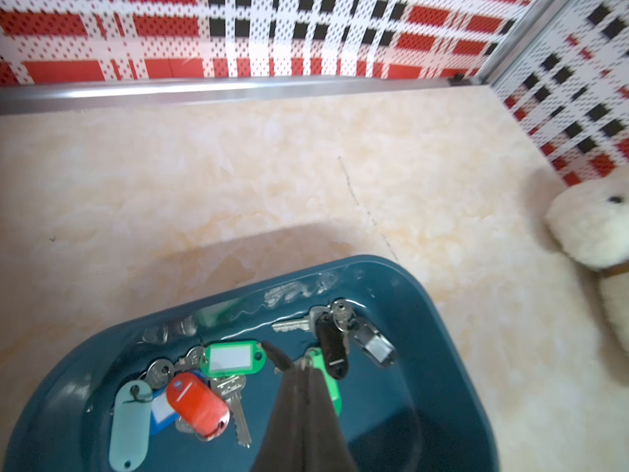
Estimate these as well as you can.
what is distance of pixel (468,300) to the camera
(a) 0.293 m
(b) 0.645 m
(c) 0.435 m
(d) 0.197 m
a
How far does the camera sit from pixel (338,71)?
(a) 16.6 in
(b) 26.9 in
a
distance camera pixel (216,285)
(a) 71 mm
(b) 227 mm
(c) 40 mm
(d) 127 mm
b
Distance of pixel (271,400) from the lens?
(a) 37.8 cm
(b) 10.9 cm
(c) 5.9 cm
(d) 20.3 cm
d
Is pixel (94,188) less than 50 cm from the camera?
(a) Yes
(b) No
a
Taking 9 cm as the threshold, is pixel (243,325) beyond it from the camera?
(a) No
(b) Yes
b
